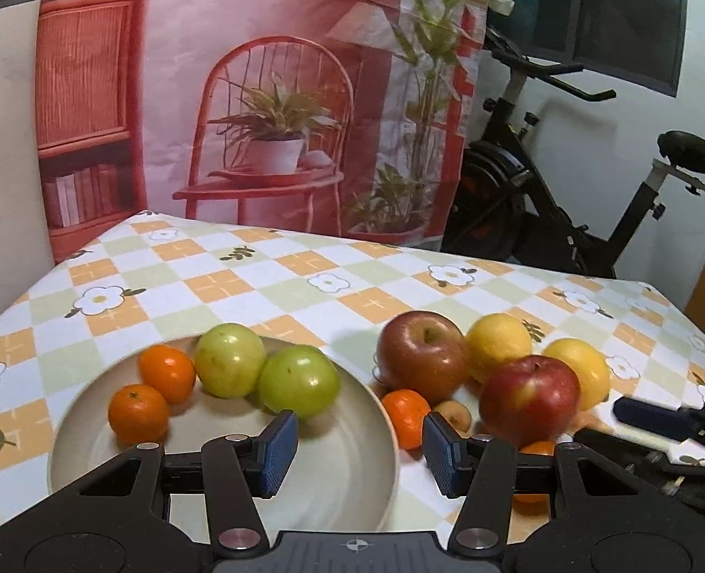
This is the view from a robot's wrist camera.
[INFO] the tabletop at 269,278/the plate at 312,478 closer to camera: plate
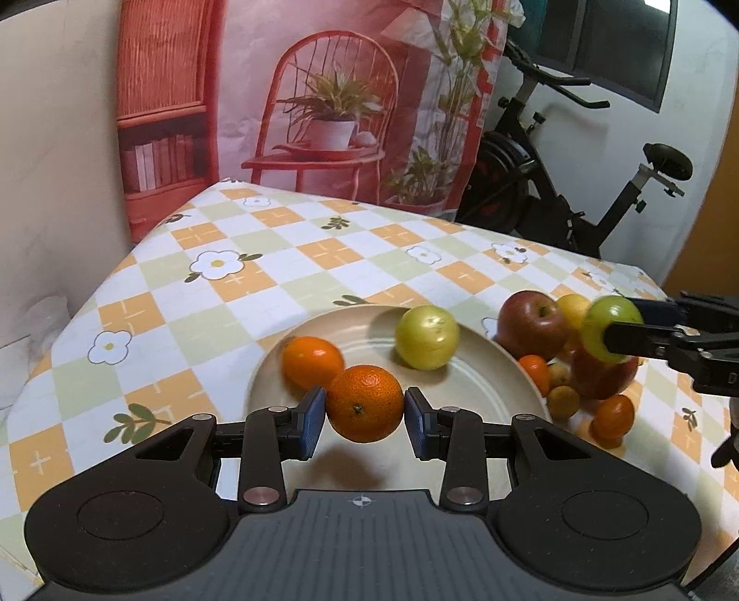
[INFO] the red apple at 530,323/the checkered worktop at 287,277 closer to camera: red apple
